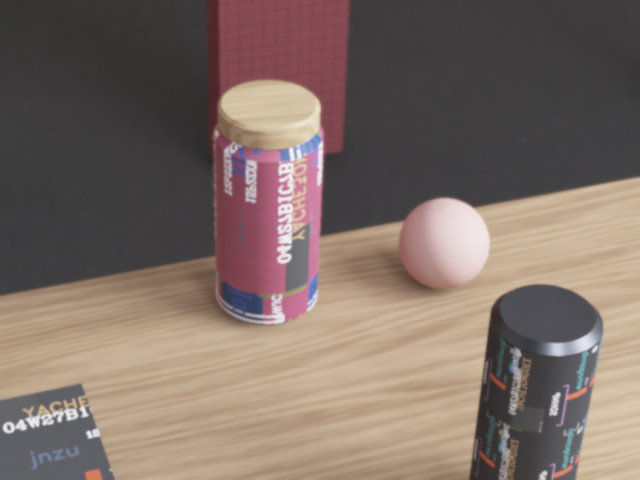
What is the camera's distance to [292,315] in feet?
2.79

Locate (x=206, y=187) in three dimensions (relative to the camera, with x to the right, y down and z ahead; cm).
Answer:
(-20.9, -9.7, 259.4)

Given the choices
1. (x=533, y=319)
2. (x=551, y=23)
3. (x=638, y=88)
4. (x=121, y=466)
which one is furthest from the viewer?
(x=551, y=23)

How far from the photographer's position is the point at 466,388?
81.6 centimetres

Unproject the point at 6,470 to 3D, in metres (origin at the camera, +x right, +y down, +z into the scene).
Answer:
(-0.163, 0.120, 0.731)

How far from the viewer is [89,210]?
8.272 feet

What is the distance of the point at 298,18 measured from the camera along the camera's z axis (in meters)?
2.51

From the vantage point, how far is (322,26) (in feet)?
8.32

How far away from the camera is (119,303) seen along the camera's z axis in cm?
87.1

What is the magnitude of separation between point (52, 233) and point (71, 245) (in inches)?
2.02

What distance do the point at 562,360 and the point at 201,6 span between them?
8.738ft

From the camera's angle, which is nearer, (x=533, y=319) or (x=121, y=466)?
(x=533, y=319)

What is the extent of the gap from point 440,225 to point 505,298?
0.20 m

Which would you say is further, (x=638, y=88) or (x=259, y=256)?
(x=638, y=88)

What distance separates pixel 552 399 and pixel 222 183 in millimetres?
249

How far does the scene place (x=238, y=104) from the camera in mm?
796

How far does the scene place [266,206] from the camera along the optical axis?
801 mm
